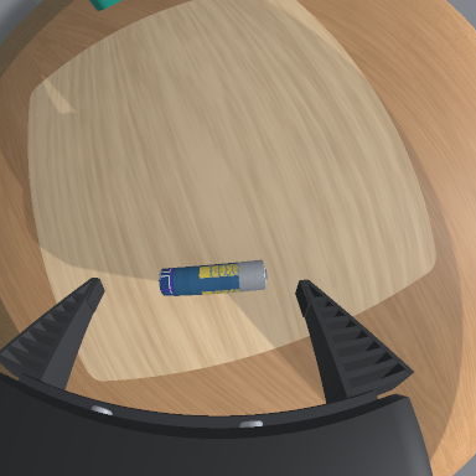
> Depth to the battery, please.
That's 10.0 cm.
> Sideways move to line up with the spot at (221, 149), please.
Should be 1.1 cm right.
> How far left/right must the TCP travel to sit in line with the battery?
Maybe 0.8 cm right.
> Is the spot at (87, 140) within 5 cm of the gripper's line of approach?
No
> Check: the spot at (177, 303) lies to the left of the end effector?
Yes
